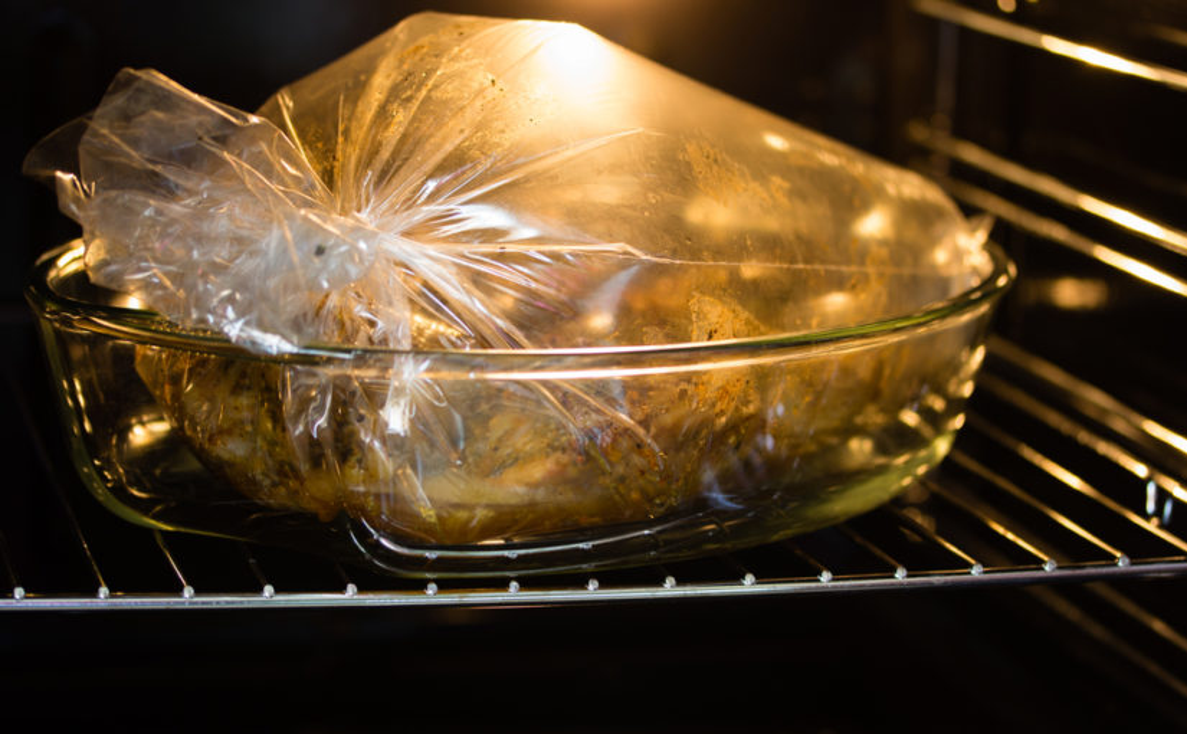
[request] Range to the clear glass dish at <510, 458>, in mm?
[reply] 639 mm
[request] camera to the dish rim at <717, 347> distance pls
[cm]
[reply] 62.7 cm
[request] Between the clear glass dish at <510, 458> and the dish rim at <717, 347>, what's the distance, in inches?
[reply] 3.2 in
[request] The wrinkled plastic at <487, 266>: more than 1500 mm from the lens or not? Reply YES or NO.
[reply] NO
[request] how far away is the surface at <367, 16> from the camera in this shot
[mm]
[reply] 943 mm
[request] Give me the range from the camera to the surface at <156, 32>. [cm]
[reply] 92.0 cm
